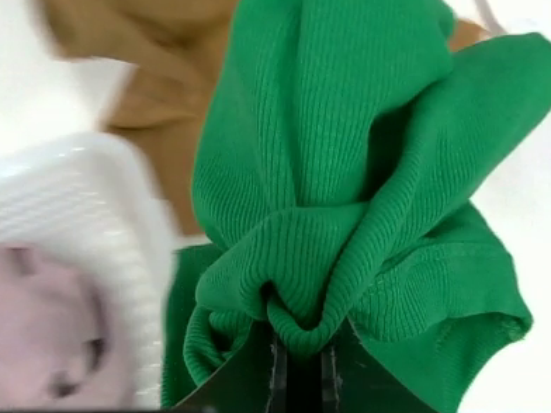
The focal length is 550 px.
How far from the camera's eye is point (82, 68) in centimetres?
51.7

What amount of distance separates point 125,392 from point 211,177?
30.8 centimetres

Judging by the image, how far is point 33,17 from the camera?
21.06 inches

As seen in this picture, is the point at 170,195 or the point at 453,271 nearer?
the point at 453,271

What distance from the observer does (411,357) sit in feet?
0.500

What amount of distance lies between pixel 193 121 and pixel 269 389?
0.411 m

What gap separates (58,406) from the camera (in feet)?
1.209

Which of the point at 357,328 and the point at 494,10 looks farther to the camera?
the point at 494,10

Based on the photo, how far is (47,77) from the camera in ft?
1.697

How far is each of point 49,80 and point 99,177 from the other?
0.168 meters

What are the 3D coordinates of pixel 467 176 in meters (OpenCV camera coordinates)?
(0.048, -0.008, 0.136)

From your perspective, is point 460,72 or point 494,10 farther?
point 494,10

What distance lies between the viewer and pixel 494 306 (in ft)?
0.532

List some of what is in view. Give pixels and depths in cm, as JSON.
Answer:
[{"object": "bunched green garment", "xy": [346, 159], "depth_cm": 12.5}]

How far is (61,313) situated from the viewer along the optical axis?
1.266 ft

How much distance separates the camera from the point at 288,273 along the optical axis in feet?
0.366

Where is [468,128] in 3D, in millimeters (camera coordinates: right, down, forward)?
(49, -20, 138)

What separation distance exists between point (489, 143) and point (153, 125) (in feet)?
1.248
